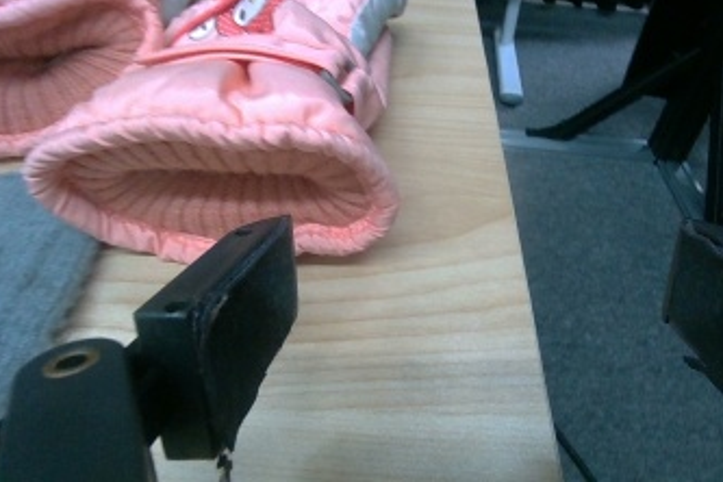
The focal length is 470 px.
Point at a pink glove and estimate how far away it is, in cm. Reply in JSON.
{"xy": [218, 142], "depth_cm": 11.5}
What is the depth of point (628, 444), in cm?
72.4
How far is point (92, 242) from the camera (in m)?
0.147
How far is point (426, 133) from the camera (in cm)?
21.3
